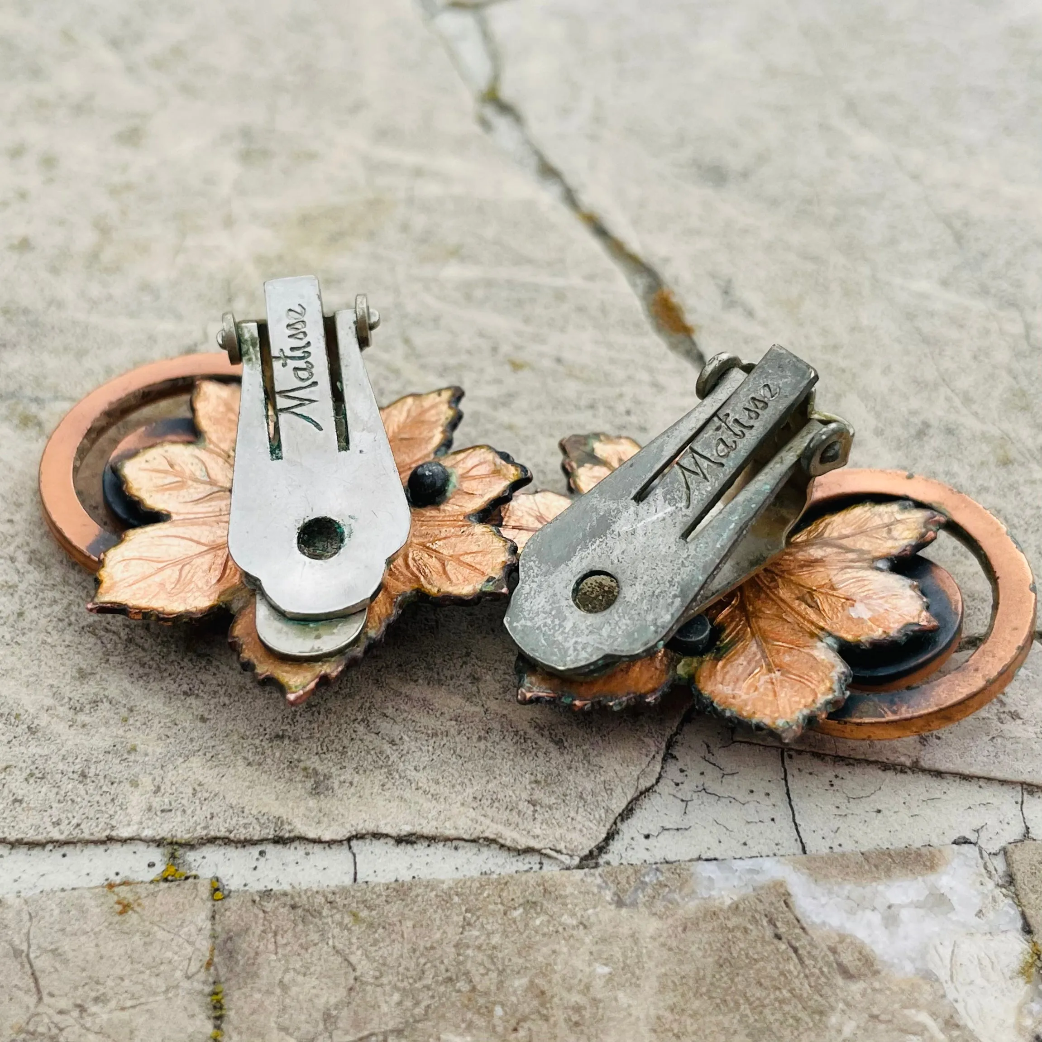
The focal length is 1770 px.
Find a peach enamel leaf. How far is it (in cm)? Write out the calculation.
Pixel: (815, 614)
Edge pixels: (721, 709), (921, 509)
Span in the image = sqrt((921 - 721)^2 + (709 - 509)^2) = 283 px
True span ≈ 1.5 cm
Distance from the camera = focal length * true span / span in the image = 1770 * 1.5 / 283 = 9.4 cm
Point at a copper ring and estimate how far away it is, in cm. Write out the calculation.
Pixel: (1001, 628)
Edge pixels: (940, 726), (944, 485)
Span in the image = sqrt((944 - 940)^2 + (726 - 485)^2) = 241 px
True span ≈ 1.3 cm
Distance from the camera = focal length * true span / span in the image = 1770 * 1.3 / 241 = 9.5 cm
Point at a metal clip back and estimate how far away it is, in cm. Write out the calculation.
Pixel: (312, 472)
Edge pixels: (299, 278), (321, 657)
Span in the image = sqrt((321 - 299)^2 + (657 - 278)^2) = 380 px
True span ≈ 2.0 cm
Distance from the camera = focal length * true span / span in the image = 1770 * 2.0 / 380 = 9.3 cm
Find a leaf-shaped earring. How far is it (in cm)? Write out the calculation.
Pixel: (810, 609)
Edge pixels: (522, 580), (1030, 621)
Span in the image = sqrt((1030 - 522)^2 + (621 - 580)^2) = 510 px
True span ≈ 2.7 cm
Distance from the camera = focal length * true span / span in the image = 1770 * 2.7 / 510 = 9.4 cm
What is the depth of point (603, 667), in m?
0.090
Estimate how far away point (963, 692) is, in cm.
9.2
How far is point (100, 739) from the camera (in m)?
0.095
